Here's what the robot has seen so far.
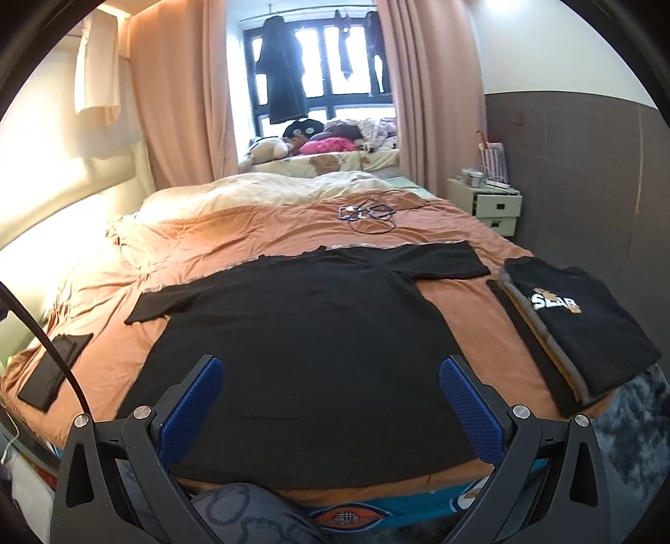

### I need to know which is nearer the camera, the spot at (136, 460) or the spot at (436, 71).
the spot at (136, 460)

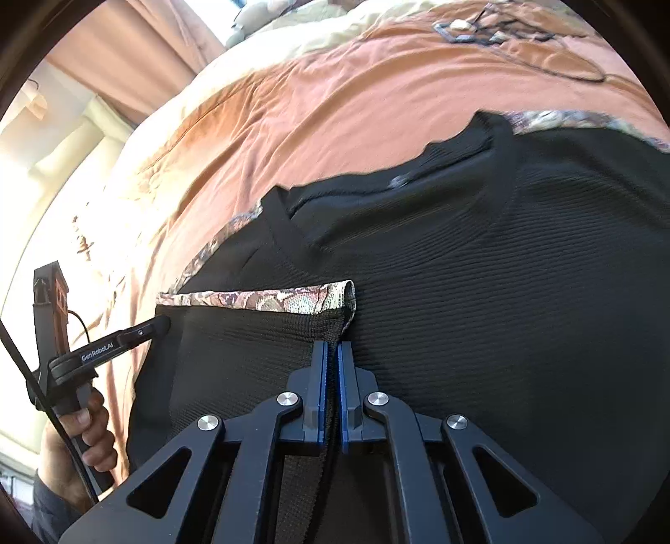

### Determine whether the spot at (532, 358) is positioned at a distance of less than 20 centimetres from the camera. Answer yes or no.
yes

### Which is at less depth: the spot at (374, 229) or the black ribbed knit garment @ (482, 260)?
the black ribbed knit garment @ (482, 260)

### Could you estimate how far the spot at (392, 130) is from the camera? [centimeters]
18.2 centimetres

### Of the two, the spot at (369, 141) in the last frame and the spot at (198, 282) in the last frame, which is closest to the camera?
the spot at (369, 141) in the last frame

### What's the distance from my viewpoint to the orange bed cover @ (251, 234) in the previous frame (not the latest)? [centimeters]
93.0 centimetres

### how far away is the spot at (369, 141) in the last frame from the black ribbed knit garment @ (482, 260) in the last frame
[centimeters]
13.5 centimetres

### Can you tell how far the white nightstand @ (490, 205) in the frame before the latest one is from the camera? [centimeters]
138.9 centimetres

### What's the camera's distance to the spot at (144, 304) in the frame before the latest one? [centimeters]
56.8 centimetres

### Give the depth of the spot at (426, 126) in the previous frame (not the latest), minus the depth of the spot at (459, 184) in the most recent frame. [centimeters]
135.0 centimetres

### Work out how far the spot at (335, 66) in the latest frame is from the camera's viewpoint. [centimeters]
32.1 centimetres

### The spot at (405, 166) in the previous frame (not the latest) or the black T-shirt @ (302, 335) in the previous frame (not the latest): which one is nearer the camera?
the black T-shirt @ (302, 335) in the previous frame (not the latest)

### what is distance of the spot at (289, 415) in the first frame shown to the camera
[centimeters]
30.2 centimetres

